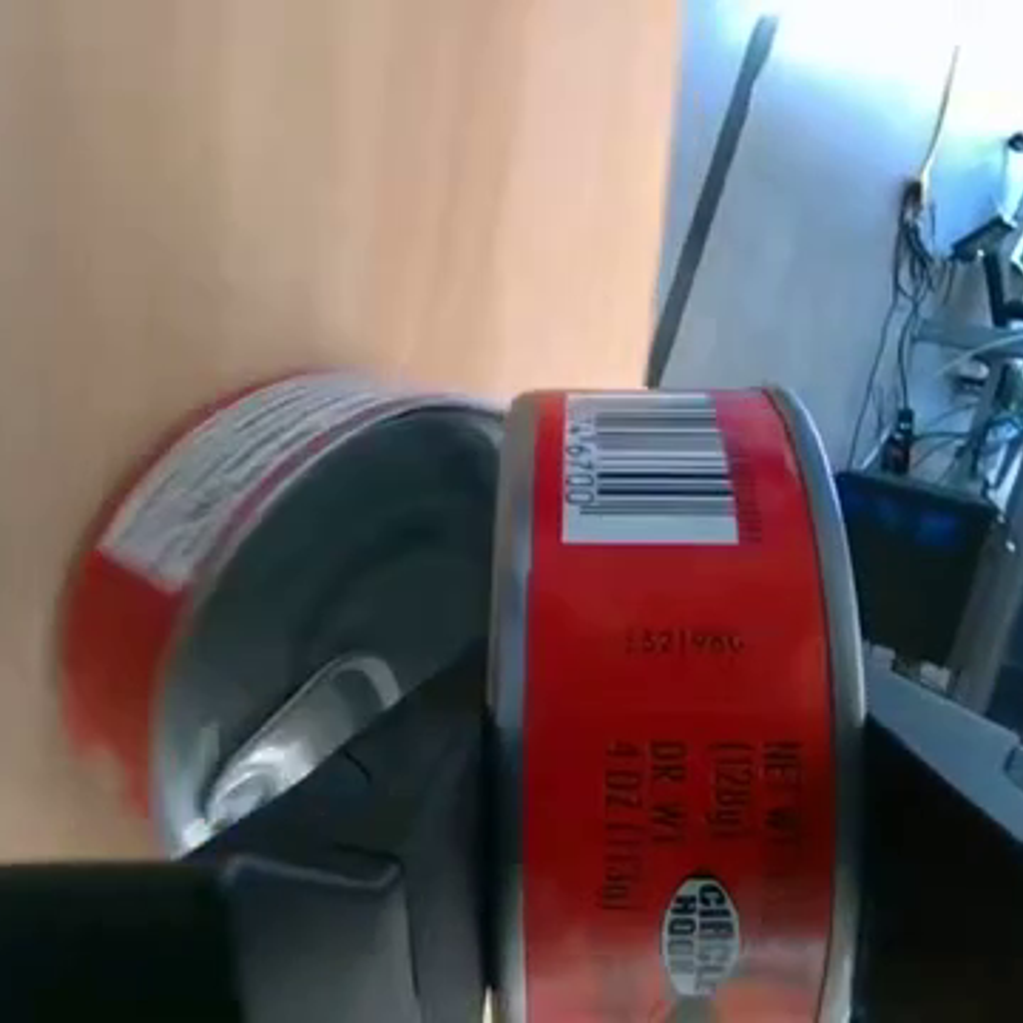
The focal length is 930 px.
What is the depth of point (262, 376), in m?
0.139
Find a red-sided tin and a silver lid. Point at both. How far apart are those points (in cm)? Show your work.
Red-sided tin: at (660, 708), depth ≈ 8.1 cm
Silver lid: at (262, 669), depth ≈ 11.5 cm
Offset in the image plane ≈ 4.6 cm
Depth offset = 11.5 − 8.1 = 3.4 cm
Distance = √(offset in the image plane² + depth offset²) = √(4.6² + 3.4²) = 5.7 cm
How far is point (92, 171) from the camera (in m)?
0.114
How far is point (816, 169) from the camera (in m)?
2.257
